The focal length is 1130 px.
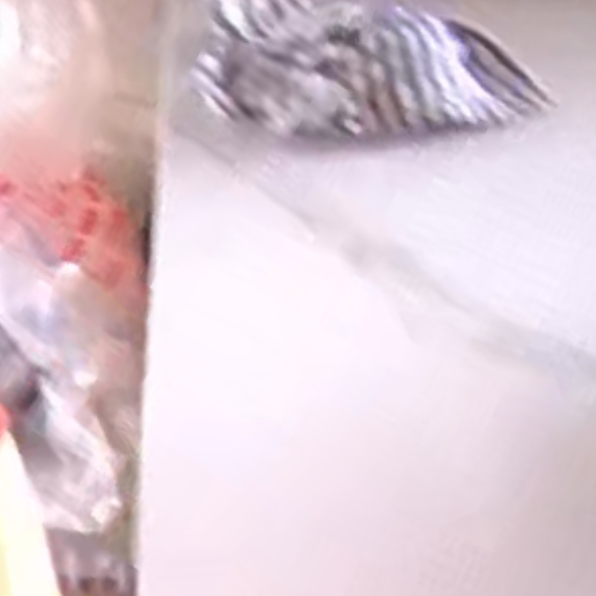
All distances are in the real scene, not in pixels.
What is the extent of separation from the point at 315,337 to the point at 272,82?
0.535ft

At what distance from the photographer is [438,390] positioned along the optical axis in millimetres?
610

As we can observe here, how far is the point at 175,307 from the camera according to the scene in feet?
2.262

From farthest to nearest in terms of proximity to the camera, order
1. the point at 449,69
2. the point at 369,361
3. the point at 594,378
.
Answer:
the point at 449,69, the point at 369,361, the point at 594,378

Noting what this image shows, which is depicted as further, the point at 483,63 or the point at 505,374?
the point at 483,63

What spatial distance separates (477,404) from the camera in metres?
0.602

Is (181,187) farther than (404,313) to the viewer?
Yes

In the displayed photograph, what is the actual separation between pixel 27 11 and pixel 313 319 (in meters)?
0.513

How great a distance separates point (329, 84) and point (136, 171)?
448 mm

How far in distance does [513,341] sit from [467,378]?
0.106ft

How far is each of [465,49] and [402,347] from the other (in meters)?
0.218

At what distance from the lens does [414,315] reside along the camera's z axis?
61.0 centimetres

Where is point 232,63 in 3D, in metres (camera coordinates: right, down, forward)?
(-0.041, -0.145, 0.717)

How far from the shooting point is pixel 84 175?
1.132m

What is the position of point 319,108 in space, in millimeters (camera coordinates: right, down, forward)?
(13, -113, 691)

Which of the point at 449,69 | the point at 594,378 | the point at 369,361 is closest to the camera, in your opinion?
the point at 594,378

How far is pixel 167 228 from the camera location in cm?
68.9

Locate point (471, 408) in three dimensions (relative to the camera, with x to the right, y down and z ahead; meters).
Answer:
(0.093, 0.060, 0.605)

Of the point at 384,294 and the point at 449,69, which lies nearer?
the point at 384,294

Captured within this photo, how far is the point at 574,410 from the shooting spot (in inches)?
22.64

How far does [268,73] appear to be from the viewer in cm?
70.4

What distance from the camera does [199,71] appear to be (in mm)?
699

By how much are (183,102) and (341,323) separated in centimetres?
17.3
